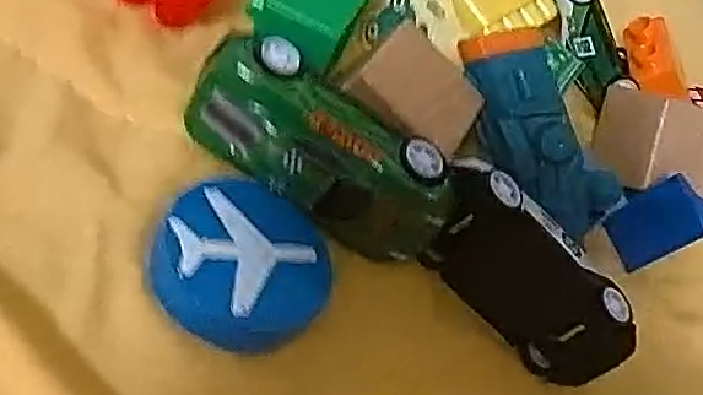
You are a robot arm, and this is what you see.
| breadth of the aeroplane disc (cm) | 4 |
